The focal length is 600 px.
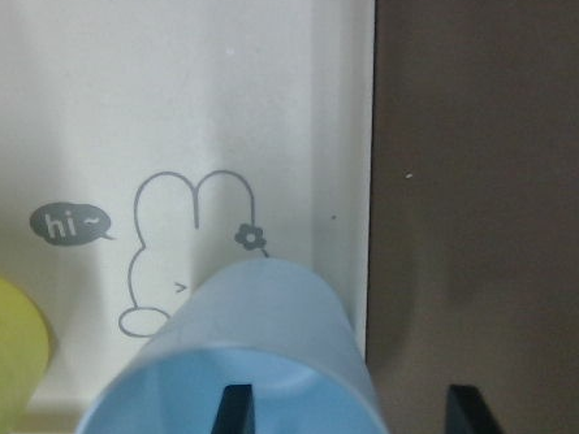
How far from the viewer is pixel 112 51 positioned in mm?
193

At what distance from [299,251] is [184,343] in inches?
2.84

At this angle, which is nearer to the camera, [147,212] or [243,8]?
[243,8]

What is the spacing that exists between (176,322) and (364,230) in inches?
2.84

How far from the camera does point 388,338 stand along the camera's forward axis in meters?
0.221

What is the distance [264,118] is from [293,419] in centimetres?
10.0

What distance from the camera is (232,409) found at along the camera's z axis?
0.143 meters

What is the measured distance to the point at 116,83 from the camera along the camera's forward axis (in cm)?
19.6

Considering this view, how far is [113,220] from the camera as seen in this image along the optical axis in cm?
21.1

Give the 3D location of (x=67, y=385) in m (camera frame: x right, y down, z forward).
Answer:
(-0.084, 0.063, 0.232)

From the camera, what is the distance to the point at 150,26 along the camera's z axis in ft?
0.625

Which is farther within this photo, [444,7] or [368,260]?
[368,260]

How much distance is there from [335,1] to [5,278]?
14.9 centimetres

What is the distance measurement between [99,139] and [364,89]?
3.52 inches

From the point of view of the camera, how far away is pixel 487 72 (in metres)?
0.191

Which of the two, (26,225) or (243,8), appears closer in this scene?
(243,8)

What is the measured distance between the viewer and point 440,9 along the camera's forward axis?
0.186 metres

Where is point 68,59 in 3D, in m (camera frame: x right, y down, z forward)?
(-0.071, -0.051, 0.195)

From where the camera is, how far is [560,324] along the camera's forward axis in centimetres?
21.6

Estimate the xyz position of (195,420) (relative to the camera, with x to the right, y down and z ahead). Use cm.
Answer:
(-3.0, 6.5, 19.6)

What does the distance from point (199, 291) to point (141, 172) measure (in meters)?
0.045
